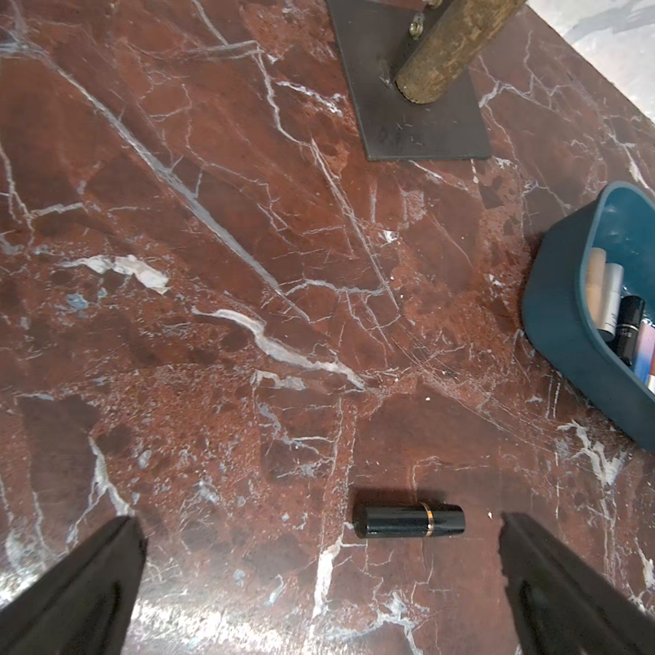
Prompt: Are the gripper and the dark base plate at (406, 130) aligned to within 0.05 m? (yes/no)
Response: no

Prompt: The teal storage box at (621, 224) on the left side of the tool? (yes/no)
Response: no

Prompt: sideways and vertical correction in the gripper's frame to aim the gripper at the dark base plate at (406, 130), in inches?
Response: right by 3.0 in / up by 3.4 in

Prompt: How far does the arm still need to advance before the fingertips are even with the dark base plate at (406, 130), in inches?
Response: around 11.5 in

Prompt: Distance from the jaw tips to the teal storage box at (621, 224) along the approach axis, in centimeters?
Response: around 29.2 cm

